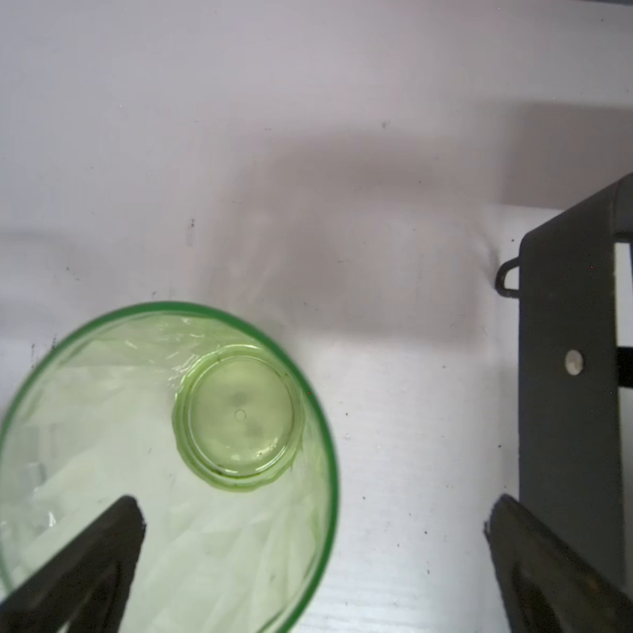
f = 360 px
Q: What is the separation between the fingertips and the green translucent plastic tumbler near <168, 410>?
A: The green translucent plastic tumbler near <168, 410> sits 0.106 metres from the gripper's fingertips.
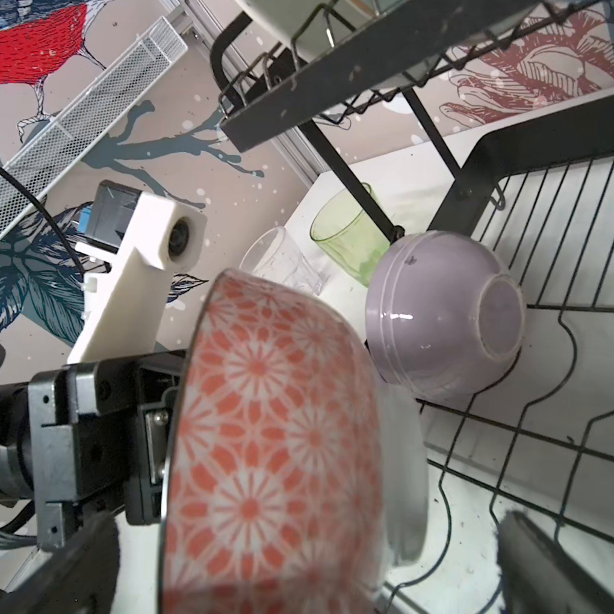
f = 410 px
Q: What is the separation between the fingertips and the pink-patterned bowl near <272, 557>?
A: The pink-patterned bowl near <272, 557> sits 0.021 metres from the gripper's fingertips.
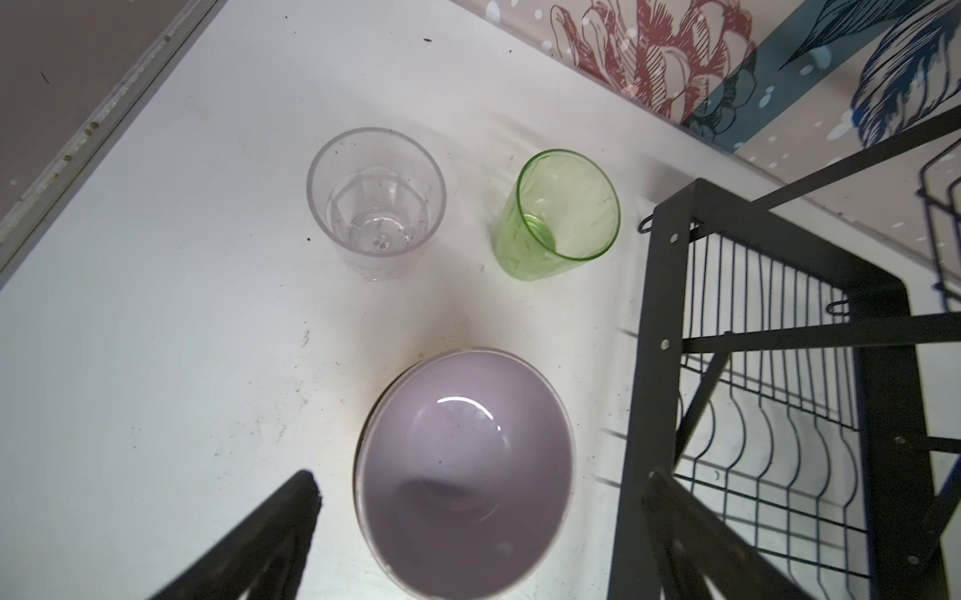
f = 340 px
Q: What is the separation between the fingertips and the bowl near <465, 451>?
A: The bowl near <465, 451> sits 0.155 metres from the gripper's fingertips.
